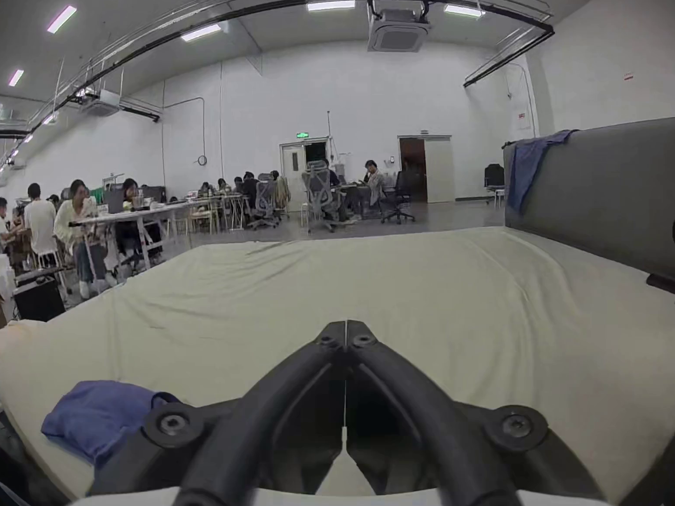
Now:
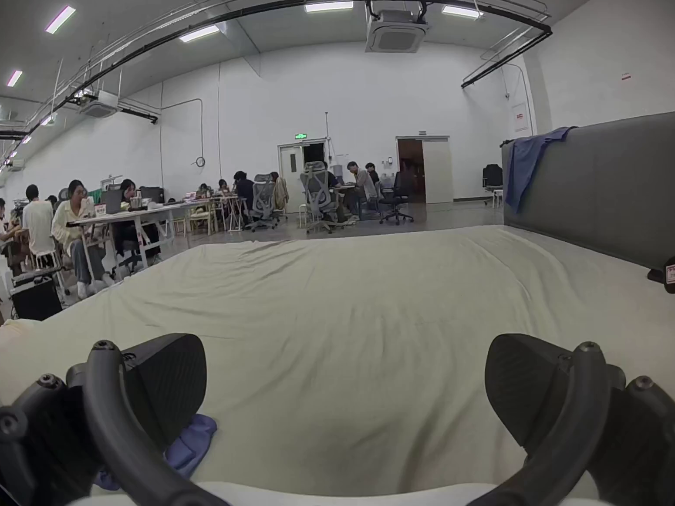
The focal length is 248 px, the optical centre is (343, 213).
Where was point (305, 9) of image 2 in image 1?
[307, 8]
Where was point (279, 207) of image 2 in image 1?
[280, 206]
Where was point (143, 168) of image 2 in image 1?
[145, 166]
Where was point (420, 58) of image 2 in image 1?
[422, 57]
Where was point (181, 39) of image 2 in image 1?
[183, 38]
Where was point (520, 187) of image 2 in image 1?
[521, 189]
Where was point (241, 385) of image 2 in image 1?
[244, 386]
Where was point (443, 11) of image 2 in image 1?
[446, 10]
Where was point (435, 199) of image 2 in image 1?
[437, 198]
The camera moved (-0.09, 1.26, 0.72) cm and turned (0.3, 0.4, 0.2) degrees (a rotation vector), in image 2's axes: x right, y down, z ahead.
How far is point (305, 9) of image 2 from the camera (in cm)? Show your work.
Match in image 1: (307, 8)
Lens distortion: too large to triangulate
Depth ≈ 480.1 cm
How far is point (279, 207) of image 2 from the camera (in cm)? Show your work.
Match in image 1: (280, 206)
Lens distortion: small
Corrected for the turn = (280, 206) rotated by (-0.3, -0.4, -0.2) degrees = (278, 208)
Shift in x = 278 − 279 = -1 px, too small to triangulate
Depth ≈ 567.7 cm
